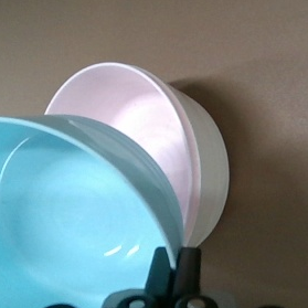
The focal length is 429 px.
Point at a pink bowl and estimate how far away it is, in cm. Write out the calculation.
Pixel: (134, 112)
Opposite edges: (81, 69), (224, 206)
Apparent size = sqrt((224 - 81)^2 + (206 - 69)^2) = 198 px
Real size: about 10.9 cm
Distance from the camera = focal length * real size / apparent size = 429 * 10.9 / 198 = 23.6 cm
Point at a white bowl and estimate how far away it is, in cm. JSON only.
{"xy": [213, 170], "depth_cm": 22.4}
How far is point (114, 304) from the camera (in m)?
0.122
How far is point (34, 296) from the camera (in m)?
0.190
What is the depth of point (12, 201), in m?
0.192
